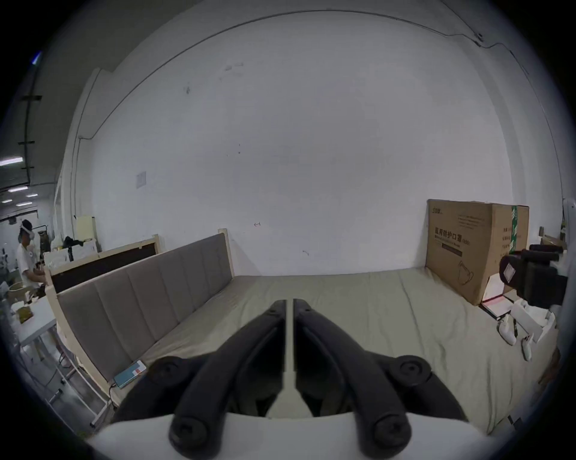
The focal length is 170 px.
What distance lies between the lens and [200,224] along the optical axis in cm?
129.3

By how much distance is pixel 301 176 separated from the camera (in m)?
1.08

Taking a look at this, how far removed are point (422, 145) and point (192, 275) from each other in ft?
5.60

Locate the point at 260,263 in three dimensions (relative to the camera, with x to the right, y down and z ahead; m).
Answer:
(-0.209, 0.244, 1.246)

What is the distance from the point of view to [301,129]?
102.3 centimetres

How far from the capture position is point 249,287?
107.3 cm

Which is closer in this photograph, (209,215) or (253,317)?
(253,317)

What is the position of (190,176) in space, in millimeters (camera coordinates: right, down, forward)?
(-823, -459, 1244)

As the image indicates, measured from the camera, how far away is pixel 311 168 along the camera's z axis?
1061mm

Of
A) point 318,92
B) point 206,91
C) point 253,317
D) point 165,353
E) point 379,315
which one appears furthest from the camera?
point 206,91

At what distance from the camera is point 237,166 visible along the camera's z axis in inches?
45.38

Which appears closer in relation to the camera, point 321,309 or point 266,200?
point 321,309

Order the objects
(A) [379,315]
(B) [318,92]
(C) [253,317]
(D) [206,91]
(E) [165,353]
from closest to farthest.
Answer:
(E) [165,353], (A) [379,315], (C) [253,317], (B) [318,92], (D) [206,91]

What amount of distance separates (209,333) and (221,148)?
122.7 centimetres

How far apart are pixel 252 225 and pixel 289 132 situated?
0.71m

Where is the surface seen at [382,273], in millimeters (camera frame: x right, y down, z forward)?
(638, 293, 1025)

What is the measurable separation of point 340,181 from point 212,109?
120.9 cm

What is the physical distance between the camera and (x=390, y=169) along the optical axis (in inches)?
37.70

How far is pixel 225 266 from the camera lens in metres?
1.16

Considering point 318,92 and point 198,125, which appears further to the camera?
point 198,125

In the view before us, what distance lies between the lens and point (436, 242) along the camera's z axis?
859 mm

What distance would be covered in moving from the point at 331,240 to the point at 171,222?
1416 mm

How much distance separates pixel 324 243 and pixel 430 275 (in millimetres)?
778
